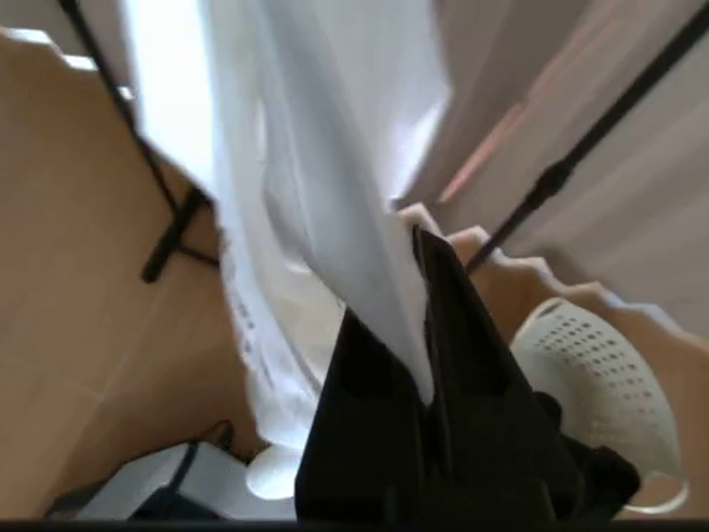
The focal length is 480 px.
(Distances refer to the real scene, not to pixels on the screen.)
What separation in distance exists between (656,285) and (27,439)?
173.3cm

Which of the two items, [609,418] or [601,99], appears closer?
[601,99]

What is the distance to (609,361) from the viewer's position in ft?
3.814

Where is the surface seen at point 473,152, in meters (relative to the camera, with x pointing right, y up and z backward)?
(0.267, 0.252, -1.056)

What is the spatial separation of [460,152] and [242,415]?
86.1cm

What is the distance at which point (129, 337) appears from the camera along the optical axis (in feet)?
4.292

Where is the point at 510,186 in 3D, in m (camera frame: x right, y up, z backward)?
(0.382, 0.193, -1.152)

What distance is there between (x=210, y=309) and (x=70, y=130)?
2.449 ft

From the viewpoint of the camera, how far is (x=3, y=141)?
4.845 ft

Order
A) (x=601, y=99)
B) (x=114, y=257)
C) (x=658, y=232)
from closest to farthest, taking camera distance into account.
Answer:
(x=601, y=99) < (x=658, y=232) < (x=114, y=257)

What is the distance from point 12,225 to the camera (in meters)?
1.387

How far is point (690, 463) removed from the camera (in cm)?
133.6

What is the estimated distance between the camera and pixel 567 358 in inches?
51.03

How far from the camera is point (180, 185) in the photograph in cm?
146.6

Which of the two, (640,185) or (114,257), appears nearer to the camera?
(640,185)

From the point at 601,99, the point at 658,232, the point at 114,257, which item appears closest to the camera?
the point at 601,99

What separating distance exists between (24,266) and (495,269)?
1363 millimetres

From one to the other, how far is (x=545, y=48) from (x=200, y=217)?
1.055 metres

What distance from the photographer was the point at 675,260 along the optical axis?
119.0cm

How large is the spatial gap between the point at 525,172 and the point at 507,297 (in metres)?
0.491

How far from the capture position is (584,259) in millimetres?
1334

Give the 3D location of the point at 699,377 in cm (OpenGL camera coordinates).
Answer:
(107.3, -34.7, -143.1)
